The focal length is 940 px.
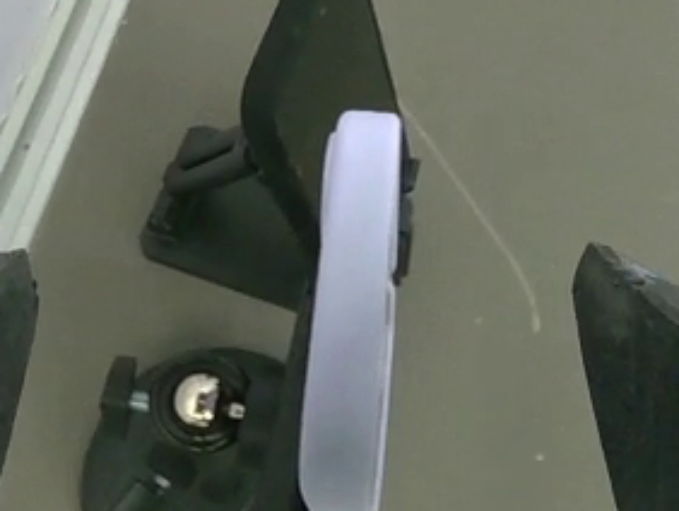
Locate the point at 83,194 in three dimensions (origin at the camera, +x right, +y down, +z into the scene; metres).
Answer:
(-0.123, -0.030, 0.447)

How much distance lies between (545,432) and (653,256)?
0.335 feet

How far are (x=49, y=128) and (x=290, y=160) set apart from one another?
0.794 ft

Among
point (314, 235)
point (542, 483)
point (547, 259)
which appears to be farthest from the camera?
point (547, 259)

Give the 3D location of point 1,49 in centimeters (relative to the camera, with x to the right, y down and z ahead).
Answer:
(-17.5, -10.6, 46.9)

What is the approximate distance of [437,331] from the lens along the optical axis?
436 mm

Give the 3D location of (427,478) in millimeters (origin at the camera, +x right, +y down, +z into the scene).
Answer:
(37, 93, 414)

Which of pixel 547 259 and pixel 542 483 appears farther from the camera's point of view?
pixel 547 259

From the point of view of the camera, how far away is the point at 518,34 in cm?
49.4

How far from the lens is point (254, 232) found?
43.2cm

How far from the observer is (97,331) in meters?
0.424

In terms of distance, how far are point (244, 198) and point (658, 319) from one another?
33.3 cm

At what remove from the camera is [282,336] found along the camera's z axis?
42.9 centimetres

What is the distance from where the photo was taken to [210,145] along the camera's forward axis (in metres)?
0.400

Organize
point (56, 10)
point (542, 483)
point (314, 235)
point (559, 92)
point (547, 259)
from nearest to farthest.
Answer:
point (314, 235), point (542, 483), point (547, 259), point (559, 92), point (56, 10)

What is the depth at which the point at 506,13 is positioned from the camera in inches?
19.63

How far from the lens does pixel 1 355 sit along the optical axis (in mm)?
135

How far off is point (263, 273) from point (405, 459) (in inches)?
3.97

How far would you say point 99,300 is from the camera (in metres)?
0.429

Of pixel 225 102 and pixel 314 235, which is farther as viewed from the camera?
pixel 225 102

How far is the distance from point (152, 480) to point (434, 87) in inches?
9.25

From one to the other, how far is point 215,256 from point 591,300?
0.982ft
